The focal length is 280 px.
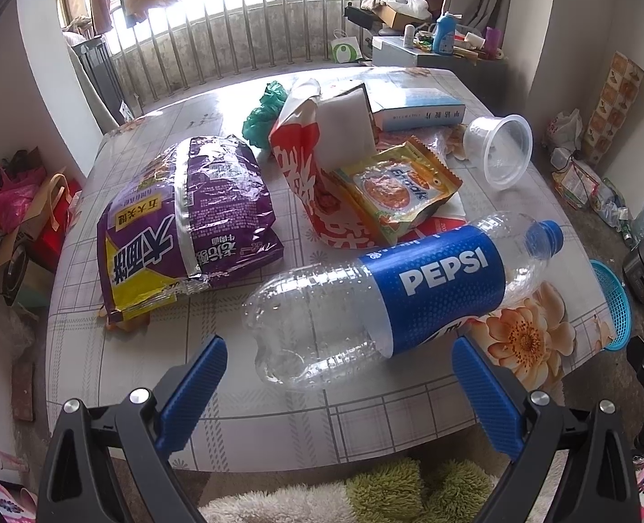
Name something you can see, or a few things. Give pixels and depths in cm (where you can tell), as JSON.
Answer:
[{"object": "yellow packet", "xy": [395, 189], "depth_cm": 22.7}, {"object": "clear cup", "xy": [502, 150]}, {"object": "bottle", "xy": [382, 302], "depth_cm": 13.0}, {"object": "red bag", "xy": [309, 175], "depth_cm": 19.0}, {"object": "purple snack bag", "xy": [187, 225], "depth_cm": 19.8}]

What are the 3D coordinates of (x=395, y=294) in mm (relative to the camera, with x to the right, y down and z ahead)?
(35, 16, 131)

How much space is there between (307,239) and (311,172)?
0.202 ft

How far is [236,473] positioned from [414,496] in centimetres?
11.8

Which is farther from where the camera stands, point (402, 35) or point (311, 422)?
point (402, 35)

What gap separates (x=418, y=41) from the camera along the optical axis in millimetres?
871

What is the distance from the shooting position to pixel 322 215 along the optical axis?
9.38 inches

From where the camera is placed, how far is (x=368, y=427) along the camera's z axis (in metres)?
0.148

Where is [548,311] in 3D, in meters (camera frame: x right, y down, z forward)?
(0.188, 0.042, 0.174)

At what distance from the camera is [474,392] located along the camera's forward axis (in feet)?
0.267

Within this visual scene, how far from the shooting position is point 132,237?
197mm

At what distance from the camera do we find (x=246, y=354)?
7.08 inches

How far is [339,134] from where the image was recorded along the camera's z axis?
230 mm

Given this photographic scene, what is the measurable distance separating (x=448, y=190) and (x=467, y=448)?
213 millimetres

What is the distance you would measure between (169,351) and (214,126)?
32.5 cm

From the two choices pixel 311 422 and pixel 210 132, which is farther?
pixel 210 132

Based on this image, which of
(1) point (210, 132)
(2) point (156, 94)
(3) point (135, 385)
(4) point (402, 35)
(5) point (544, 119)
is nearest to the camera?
(3) point (135, 385)

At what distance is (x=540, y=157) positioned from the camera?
1.025m
